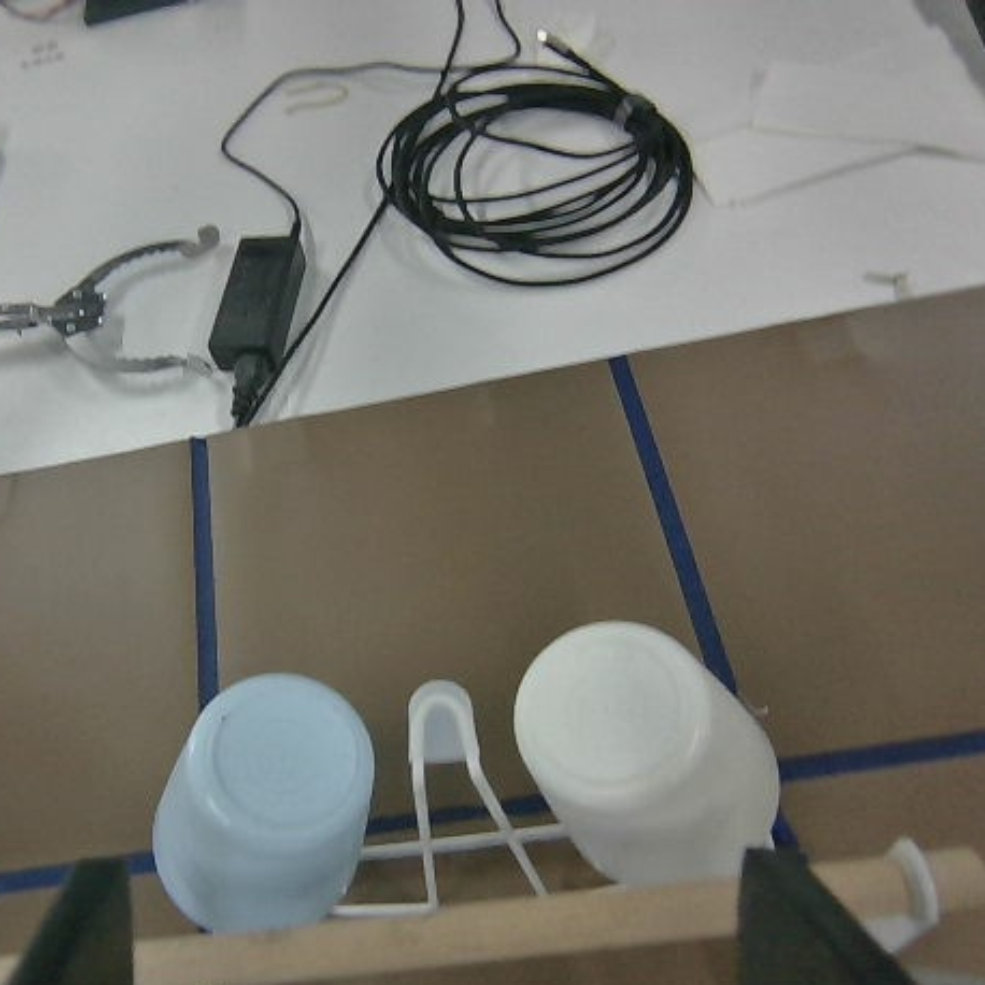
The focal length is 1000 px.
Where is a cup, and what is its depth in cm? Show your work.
Pixel: (659, 775)
Endpoints: (569, 834), (719, 683)
Size in the image = sqrt((719 - 569)^2 + (834 - 683)^2) = 213 px
True size: about 7.5 cm
Depth = focal length * true size / size in the image = 1000 * 7.5 / 213 = 35.2 cm
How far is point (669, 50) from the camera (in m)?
0.738
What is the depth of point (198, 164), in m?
0.777
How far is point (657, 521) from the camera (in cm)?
48.1
